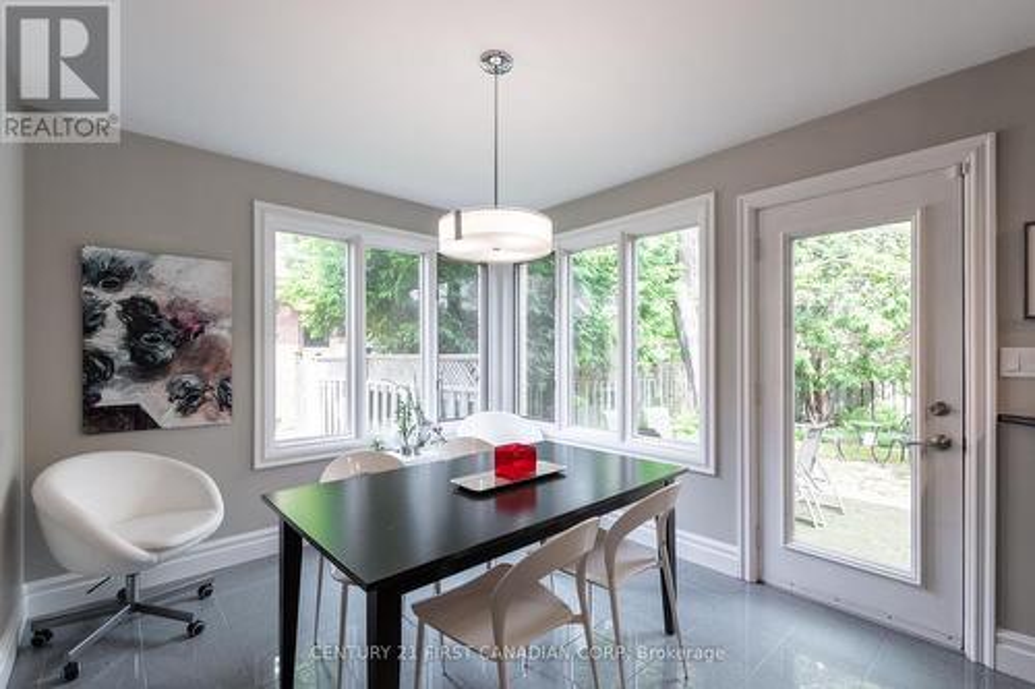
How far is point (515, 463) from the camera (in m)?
2.221
